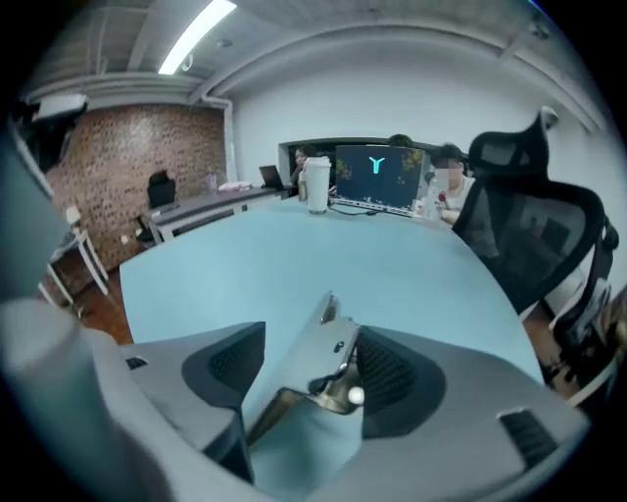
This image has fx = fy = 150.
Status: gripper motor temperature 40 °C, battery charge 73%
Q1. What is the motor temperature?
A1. 40 °C

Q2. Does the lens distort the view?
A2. Yes, strong fisheye distortion

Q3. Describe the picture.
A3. A gripper holds a shiny metal object over a table in an office, with a white cup, computers, people and a mesh-backed chair beyond.

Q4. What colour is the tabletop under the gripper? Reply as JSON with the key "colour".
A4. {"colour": "light blue"}

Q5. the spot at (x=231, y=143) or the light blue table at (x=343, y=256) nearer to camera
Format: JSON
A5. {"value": "light blue table at (x=343, y=256)"}

